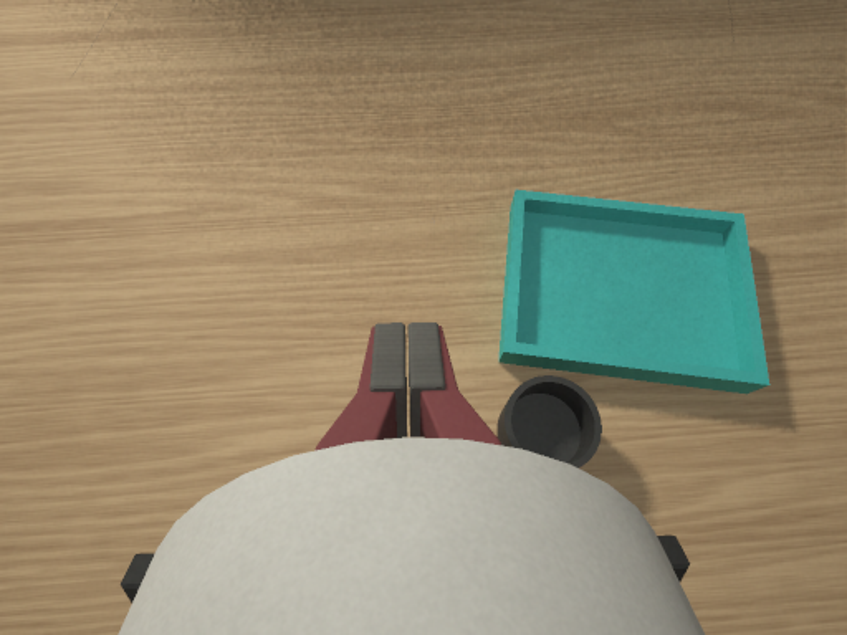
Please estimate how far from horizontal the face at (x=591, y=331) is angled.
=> Around 0 degrees
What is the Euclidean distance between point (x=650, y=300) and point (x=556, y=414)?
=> Around 0.06 m
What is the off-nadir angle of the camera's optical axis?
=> Around 23 degrees
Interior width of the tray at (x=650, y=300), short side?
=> Around 0.06 m
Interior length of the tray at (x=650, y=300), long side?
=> Around 0.08 m
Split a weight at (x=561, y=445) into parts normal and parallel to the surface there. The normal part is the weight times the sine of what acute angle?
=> Around 90 degrees
